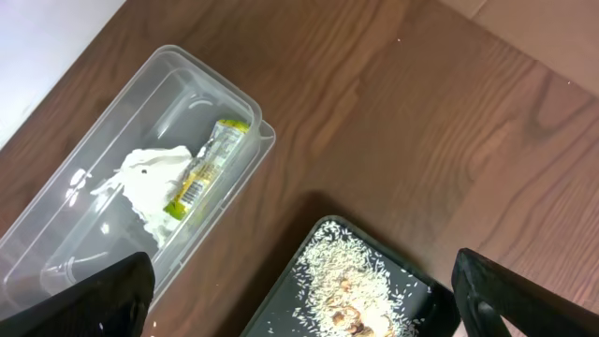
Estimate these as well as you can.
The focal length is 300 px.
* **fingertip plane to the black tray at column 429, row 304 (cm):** 19.0
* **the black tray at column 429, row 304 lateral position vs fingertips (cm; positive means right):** +15.8
